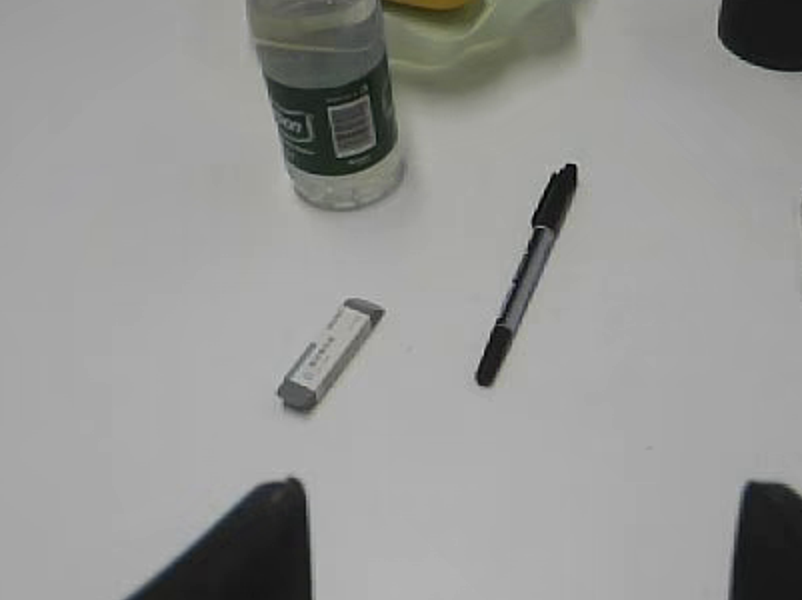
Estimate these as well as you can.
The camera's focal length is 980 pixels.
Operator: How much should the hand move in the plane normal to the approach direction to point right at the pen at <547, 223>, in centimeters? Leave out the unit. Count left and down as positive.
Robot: [-2.0, 6.8]
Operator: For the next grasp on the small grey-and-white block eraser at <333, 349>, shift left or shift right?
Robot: left
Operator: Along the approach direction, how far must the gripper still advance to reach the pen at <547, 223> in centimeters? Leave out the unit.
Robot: 35.3
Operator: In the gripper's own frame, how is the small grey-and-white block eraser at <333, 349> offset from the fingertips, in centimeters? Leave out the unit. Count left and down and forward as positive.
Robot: [7.5, 10.6, 28.7]
